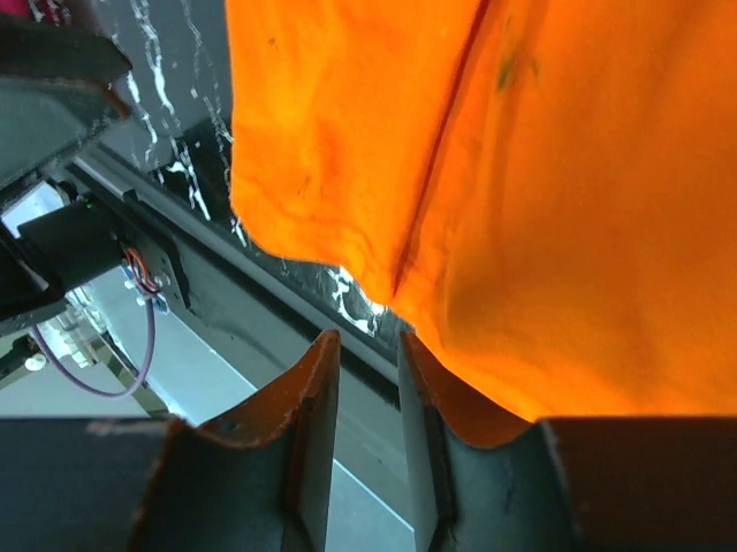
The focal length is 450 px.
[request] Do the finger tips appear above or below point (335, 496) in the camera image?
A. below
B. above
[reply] B. above
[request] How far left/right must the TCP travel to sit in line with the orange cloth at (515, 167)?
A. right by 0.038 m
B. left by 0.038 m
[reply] A. right by 0.038 m
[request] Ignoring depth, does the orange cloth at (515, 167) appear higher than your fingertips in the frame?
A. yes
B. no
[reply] A. yes
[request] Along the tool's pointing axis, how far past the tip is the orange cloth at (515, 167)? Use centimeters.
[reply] 1.4 cm
